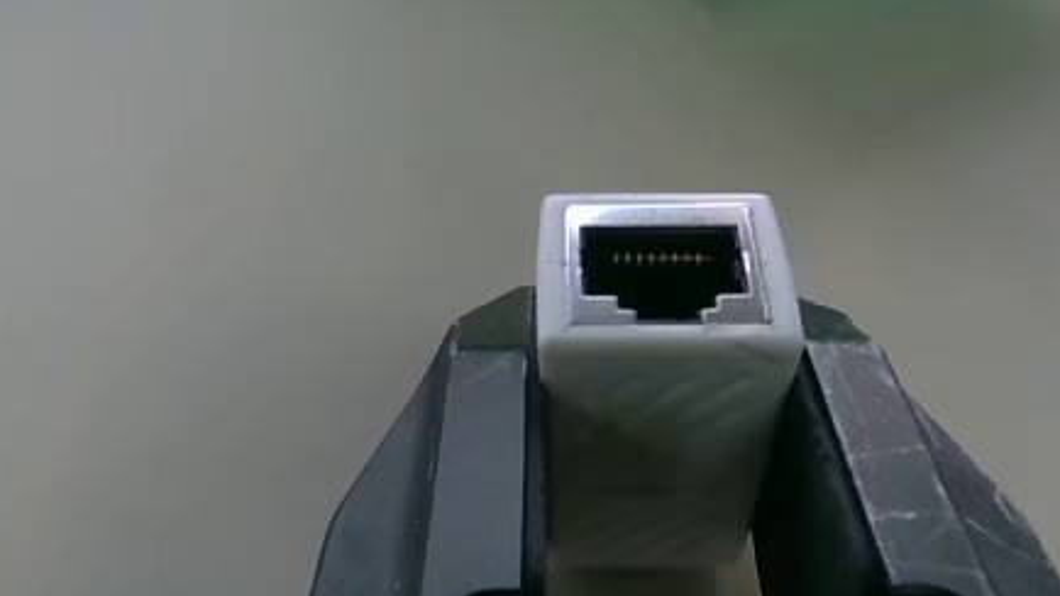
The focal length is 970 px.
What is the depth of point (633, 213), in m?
0.081
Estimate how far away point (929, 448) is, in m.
0.068
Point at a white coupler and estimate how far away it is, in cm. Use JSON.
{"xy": [658, 328], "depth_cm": 7.4}
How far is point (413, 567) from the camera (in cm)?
6.1
